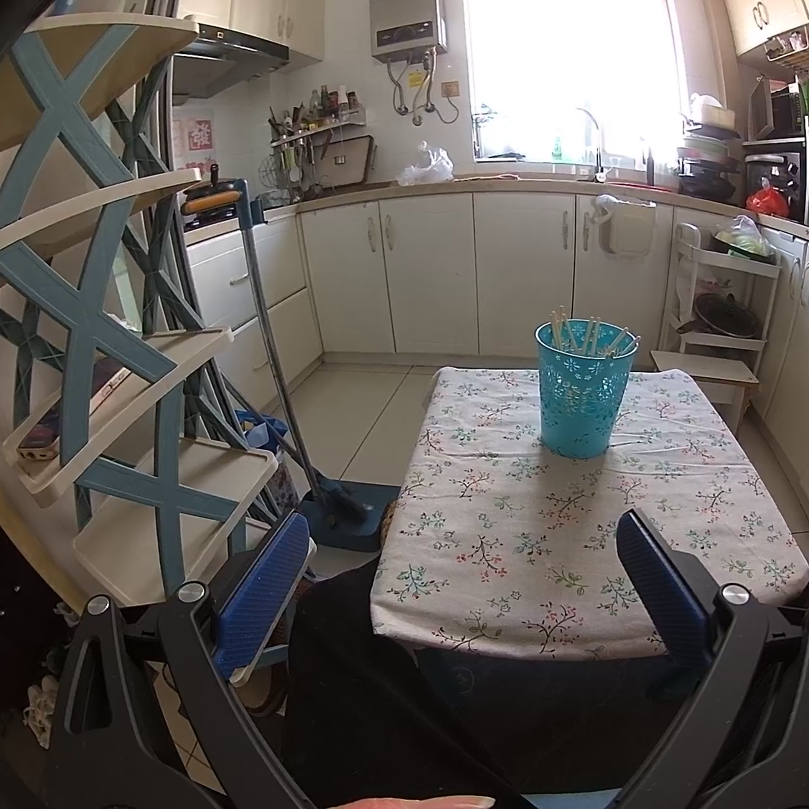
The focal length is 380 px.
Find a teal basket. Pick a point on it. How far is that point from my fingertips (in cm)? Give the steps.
Where the fingertips would meet: at (459, 504), depth ≈ 13.1 cm
Teal basket: at (582, 391), depth ≈ 44.7 cm
Ahead = object depth - fingertip depth = 44.7 - 13.1 = 31.6 cm
Right of the fingertips ≈ 14.7 cm
Down from the fingertips ≈ -5.0 cm
Distance = sqrt(ahead^2 + right^2 + down^2) = sqrt(31.6^2 + 14.7^2 + (-5.0)^2) = 35.2 cm
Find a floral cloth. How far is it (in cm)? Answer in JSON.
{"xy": [499, 557], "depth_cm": 37.8}
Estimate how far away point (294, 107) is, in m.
1.46
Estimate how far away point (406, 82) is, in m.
1.39
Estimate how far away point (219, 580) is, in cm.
7.4
